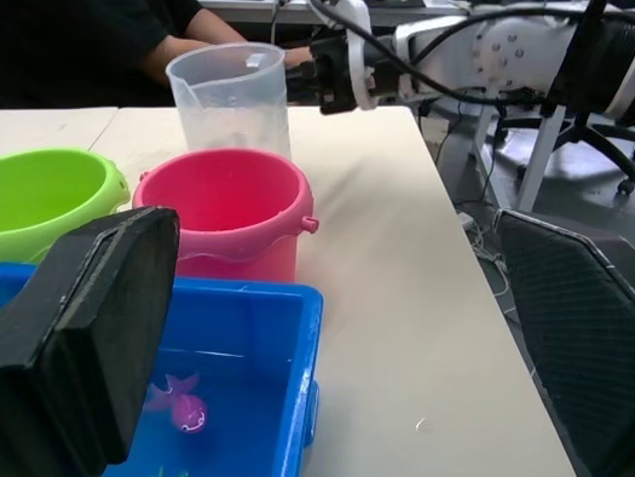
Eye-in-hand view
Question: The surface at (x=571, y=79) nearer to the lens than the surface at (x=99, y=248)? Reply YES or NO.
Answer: NO.

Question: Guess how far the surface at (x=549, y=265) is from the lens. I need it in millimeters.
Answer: 80

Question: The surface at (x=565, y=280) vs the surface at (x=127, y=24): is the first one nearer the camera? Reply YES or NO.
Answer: YES.

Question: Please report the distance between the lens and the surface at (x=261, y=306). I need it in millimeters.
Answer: 234

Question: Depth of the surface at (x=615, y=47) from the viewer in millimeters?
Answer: 288

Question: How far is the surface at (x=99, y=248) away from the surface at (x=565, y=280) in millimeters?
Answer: 70

